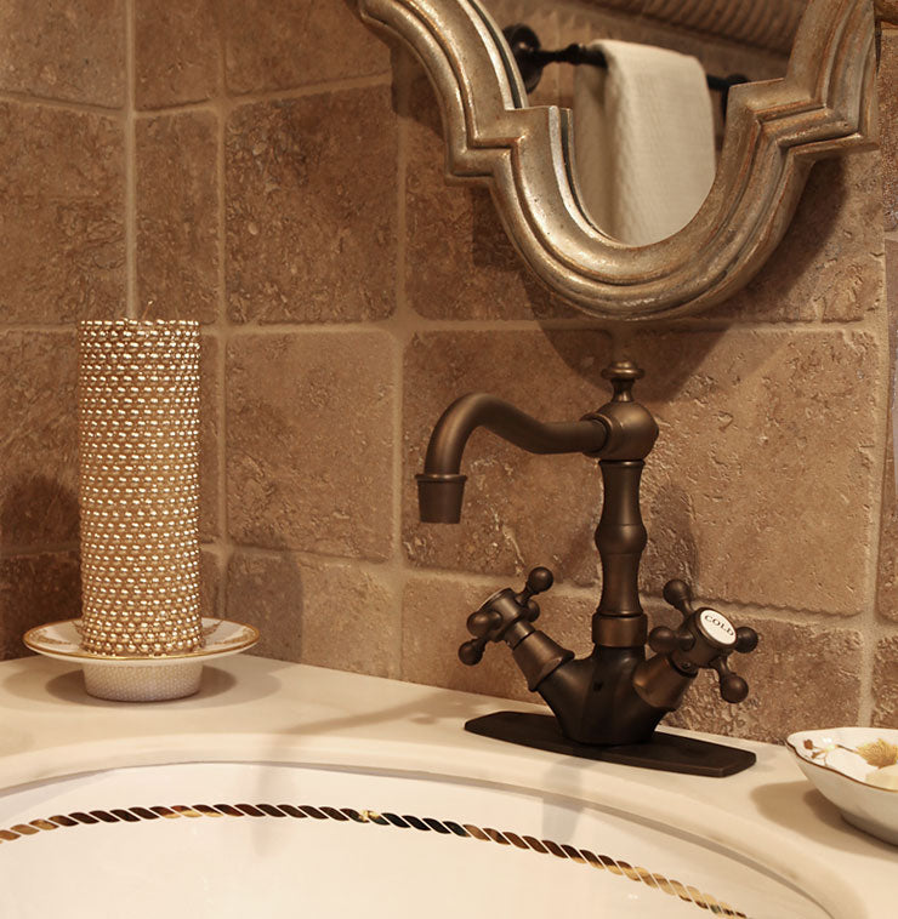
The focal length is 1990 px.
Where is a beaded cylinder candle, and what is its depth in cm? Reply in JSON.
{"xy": [138, 486], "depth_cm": 114.3}
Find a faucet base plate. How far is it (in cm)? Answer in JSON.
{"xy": [623, 755], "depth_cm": 103.8}
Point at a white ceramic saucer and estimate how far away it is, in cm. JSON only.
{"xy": [141, 669], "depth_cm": 114.9}
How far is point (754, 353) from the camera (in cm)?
106.4
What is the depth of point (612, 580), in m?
1.059
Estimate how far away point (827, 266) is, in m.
1.038
